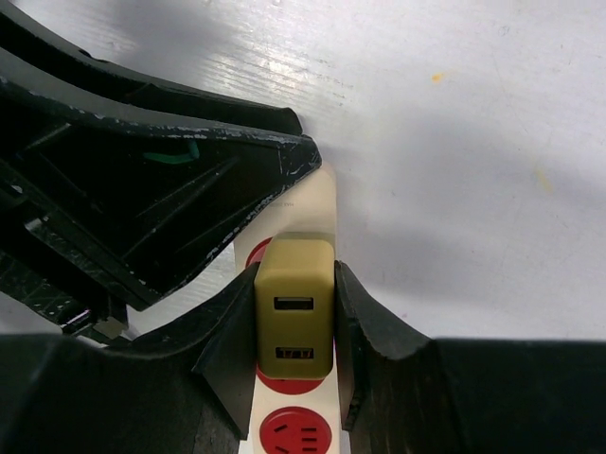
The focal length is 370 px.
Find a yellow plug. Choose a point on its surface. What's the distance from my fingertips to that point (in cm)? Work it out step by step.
Where the fingertips would meet: at (297, 271), depth ≈ 14.9 cm
Yellow plug: at (295, 274), depth ≈ 11.3 cm
Forward = object depth - fingertip depth = 11.3 - 14.9 = -3.6 cm
Right of the fingertips ≈ 0.1 cm
Down from the fingertips ≈ -0.3 cm
Distance = sqrt(forward^2 + right^2 + down^2) = sqrt((-3.6)^2 + 0.1^2 + (-0.3)^2) = 3.6 cm
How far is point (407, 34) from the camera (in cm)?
14.6
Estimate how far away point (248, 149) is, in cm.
11.5
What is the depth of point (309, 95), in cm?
15.4
